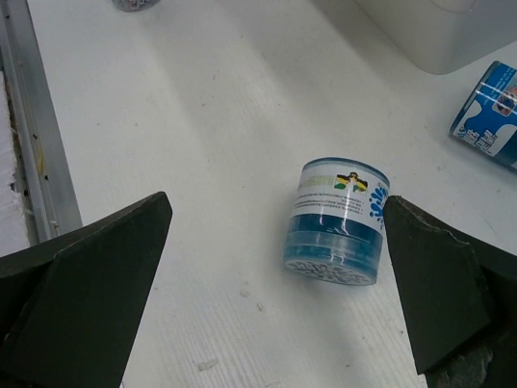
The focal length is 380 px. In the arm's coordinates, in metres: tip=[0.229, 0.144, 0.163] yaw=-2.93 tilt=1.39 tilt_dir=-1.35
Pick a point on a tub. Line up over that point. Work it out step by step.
Tub: pixel (338, 219)
Going straight down, the gripper lands at: (291, 269)
Offset right in the image ≈ 0.030 m
Offset up in the image ≈ 0.024 m
Image right, in the arm's axes = (cos(yaw), sin(yaw)) = (cos(-2.93), sin(-2.93)) = (-0.978, -0.210)
Image up, in the arm's axes = (-sin(yaw), cos(yaw)) = (0.210, -0.978)
Move = offset right * image right + offset up * image up = 0.030 * (-0.978, -0.210) + 0.024 * (0.210, -0.978) = (-0.024, -0.030) m
New position = tip + move = (0.229, 0.144) + (-0.024, -0.030) = (0.205, 0.114) m
Length of the move = sqrt((-0.024)^2 + (-0.030)^2) = 0.038 m
Lined up before the move (within 0.02 m)? 0.038 >= 0.02, so no
